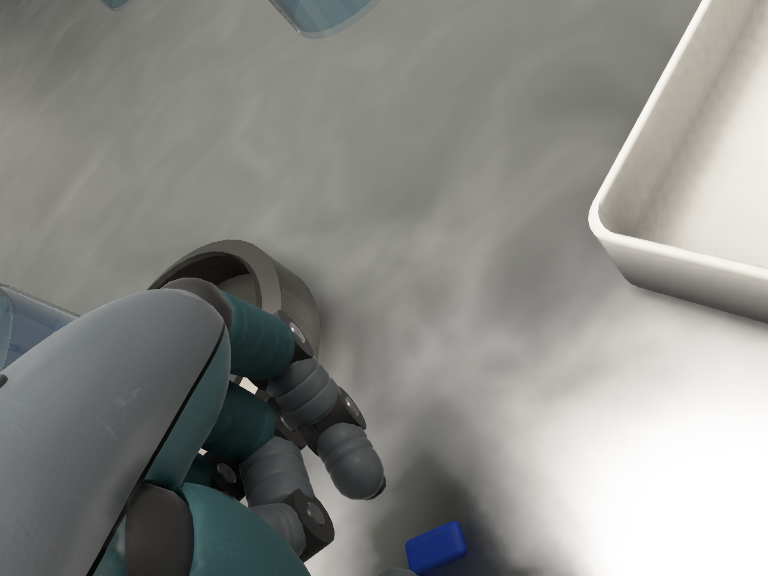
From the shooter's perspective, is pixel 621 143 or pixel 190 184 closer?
pixel 621 143

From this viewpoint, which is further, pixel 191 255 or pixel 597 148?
pixel 191 255

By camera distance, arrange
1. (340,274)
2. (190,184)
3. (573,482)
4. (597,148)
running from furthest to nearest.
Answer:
(190,184), (340,274), (597,148), (573,482)

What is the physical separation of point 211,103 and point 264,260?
175mm

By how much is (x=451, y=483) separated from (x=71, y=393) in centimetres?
12.9

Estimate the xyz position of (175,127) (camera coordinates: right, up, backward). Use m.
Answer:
(-0.122, 0.094, -0.414)

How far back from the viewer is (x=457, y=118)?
0.27 meters

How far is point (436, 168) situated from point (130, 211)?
0.681 ft

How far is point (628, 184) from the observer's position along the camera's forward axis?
0.19 metres

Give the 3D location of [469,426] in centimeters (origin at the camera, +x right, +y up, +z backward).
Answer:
(2.5, -4.1, -20.7)

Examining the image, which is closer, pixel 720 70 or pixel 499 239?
pixel 720 70

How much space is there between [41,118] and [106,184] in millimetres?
180

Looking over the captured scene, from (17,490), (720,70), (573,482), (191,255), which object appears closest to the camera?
(17,490)

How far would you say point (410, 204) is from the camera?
0.873 feet

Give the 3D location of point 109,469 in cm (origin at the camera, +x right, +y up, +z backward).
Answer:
(-3.5, -2.3, -9.0)

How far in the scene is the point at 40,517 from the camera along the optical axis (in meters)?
0.08

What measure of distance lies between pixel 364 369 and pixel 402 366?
0.62 inches

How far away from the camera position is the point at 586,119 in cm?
23.6

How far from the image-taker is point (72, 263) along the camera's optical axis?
1.338 feet

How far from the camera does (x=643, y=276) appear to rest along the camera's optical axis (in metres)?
0.18

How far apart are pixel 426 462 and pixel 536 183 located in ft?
0.32

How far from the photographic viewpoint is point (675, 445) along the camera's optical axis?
17.2 centimetres

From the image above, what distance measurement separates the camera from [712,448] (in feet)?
0.55
